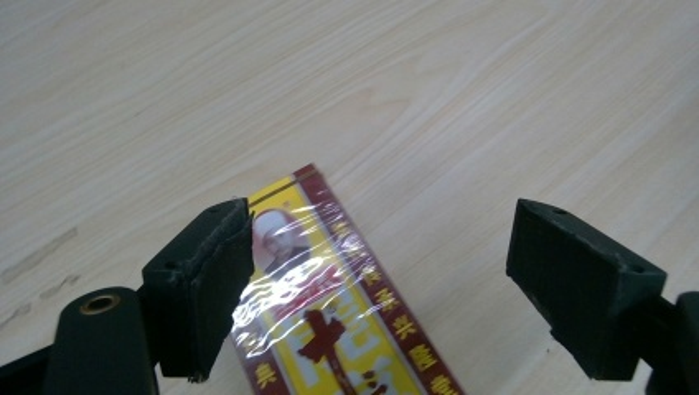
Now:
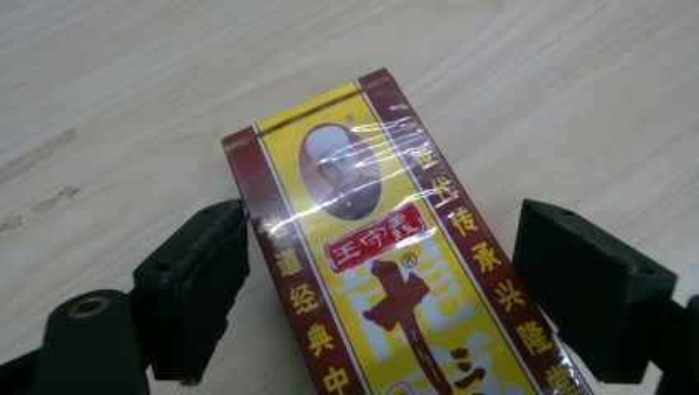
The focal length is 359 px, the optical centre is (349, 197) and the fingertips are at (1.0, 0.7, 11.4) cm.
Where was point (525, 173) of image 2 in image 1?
[430, 231]
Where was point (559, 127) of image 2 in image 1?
[456, 191]
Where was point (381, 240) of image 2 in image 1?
[310, 294]
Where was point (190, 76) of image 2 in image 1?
[170, 176]
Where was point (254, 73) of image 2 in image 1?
[220, 170]
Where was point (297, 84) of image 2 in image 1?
[254, 176]
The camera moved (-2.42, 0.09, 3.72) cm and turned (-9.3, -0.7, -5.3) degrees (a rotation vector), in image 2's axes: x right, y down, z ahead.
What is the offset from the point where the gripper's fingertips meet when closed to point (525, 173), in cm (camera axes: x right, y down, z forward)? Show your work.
Match in image 1: (430, 231)
Lens distortion: small
Corrected for the turn = (430, 231) rotated by (9.3, 0.7, 5.3) degrees = (434, 180)
Disparity in x = 434 - 525 = -91 px
Pixels from centre = 434 - 349 = 85 px
Depth = (focal length * move right - pixels from centre * move ahead) / disparity = (359 * (-2.42) - 85 * 3.72) / (-91) = (-868.78 - 316.2) / (-91) = -1184.98 / (-91) = 13.0 cm
Right of the camera = (x - centre x) * depth / focal length = (525 - 349) * 13.0 / 359 = 6.4 cm
Down from the camera = (y - centre y) * depth / focal length = (173 - 197) * 13.0 / 359 = -0.9 cm
Offset = (right, down, depth) - fingertips = (6.4, -0.9, 13.0) - (1.0, 0.7, 11.4) = (5.4, -1.6, 1.6) cm
Between the fingers? no
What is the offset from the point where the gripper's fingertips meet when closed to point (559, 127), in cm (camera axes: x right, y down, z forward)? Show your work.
Match in image 1: (456, 191)
Lens distortion: small
Corrected for the turn = (456, 191) rotated by (9.3, 0.7, 5.3) degrees = (465, 142)
Disparity in x = 465 - 559 = -94 px
Pixels from centre = 465 - 349 = 116 px
Depth = (focal length * move right - pixels from centre * move ahead) / disparity = (359 * (-2.42) - 116 * 3.72) / (-94) = (-868.78 - 431.52) / (-94) = -1300.3 / (-94) = 13.8 cm
Right of the camera = (x - centre x) * depth / focal length = (559 - 349) * 13.8 / 359 = 8.1 cm
Down from the camera = (y - centre y) * depth / focal length = (127 - 197) * 13.8 / 359 = -2.7 cm
Offset = (right, down, depth) - fingertips = (8.1, -2.7, 13.8) - (1.0, 0.7, 11.4) = (7.1, -3.4, 2.4) cm
Between the fingers? no
